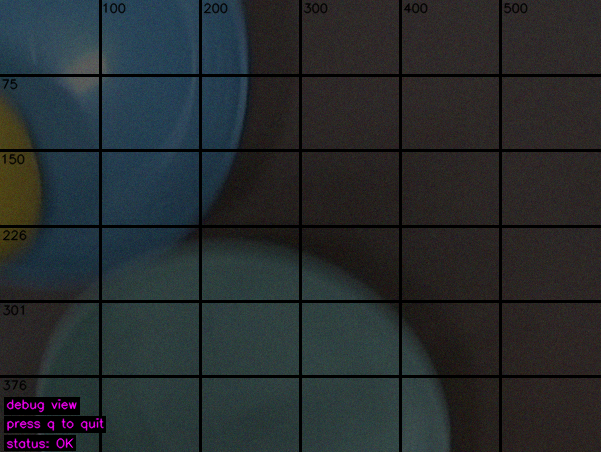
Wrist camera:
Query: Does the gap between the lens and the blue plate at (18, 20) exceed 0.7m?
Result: No.
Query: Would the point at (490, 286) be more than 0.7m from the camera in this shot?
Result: No.
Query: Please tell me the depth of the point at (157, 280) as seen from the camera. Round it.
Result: The camera is 0.36m from the point at (157, 280).
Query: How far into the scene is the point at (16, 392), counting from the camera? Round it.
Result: Roughly 0.41m.
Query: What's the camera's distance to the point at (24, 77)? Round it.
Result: Around 0.34m.
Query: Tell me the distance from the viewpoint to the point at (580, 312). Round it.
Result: 0.34m.
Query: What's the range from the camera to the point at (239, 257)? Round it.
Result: Maybe 0.34m.
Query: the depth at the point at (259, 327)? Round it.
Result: Estimated at 0.36m.
